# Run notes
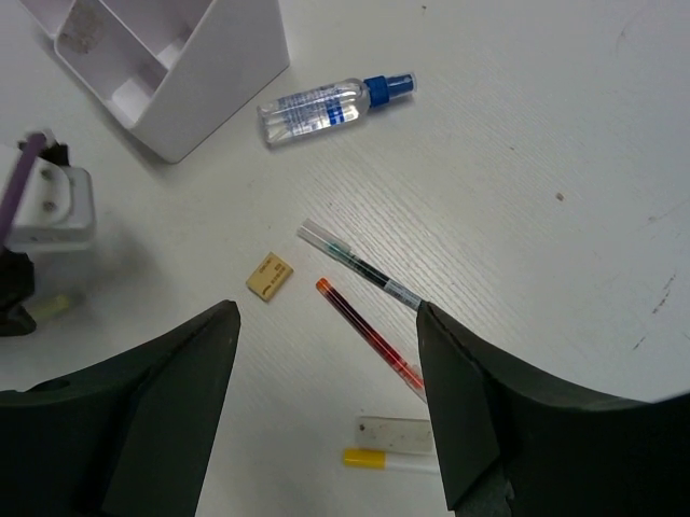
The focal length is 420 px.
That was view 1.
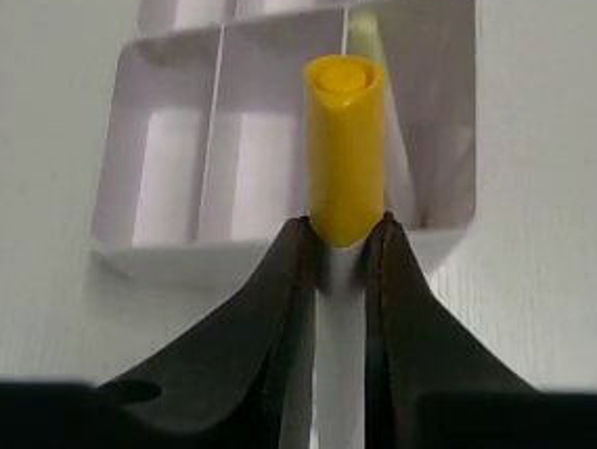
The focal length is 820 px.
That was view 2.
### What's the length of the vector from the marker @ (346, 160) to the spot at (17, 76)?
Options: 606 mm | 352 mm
352 mm

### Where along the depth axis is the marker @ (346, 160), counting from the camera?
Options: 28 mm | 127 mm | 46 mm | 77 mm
127 mm

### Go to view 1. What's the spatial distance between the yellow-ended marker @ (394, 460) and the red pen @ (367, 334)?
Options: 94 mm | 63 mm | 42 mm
94 mm

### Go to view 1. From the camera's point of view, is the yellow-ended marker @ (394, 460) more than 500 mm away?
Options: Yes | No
No

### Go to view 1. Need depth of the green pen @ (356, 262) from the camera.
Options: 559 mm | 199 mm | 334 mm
334 mm

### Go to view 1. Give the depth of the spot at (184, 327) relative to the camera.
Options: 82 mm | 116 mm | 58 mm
116 mm

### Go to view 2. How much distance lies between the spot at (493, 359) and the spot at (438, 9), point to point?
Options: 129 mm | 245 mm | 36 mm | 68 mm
245 mm

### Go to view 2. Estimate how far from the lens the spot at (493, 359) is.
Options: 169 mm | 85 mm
85 mm

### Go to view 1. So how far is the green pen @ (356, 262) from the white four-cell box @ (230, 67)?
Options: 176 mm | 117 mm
176 mm

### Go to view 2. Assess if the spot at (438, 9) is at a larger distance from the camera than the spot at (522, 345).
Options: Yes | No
No

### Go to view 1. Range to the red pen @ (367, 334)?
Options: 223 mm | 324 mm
324 mm

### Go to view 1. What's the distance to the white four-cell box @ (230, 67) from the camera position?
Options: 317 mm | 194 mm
317 mm

